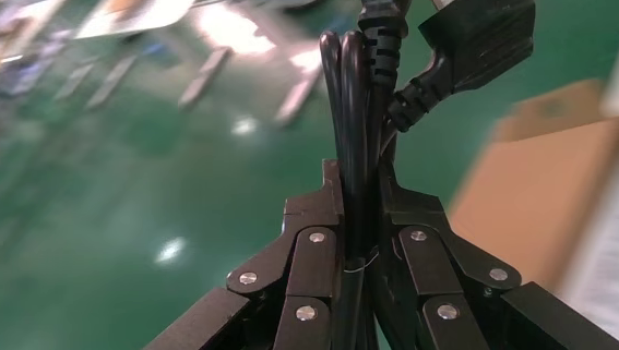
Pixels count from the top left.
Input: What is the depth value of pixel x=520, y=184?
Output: I'd estimate 52.6 centimetres.
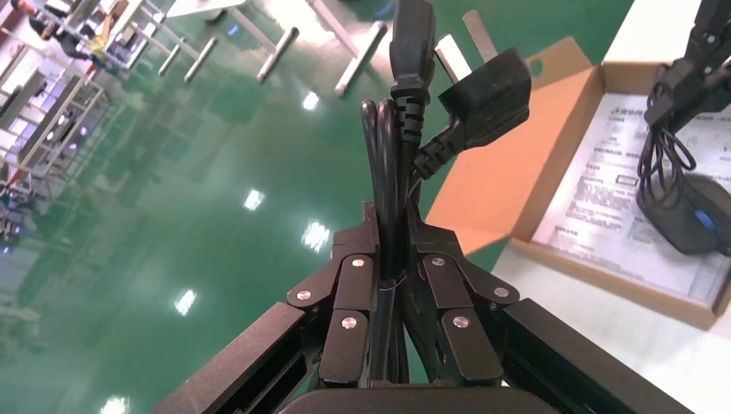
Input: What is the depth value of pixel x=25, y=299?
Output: I'd estimate 301.6 centimetres.
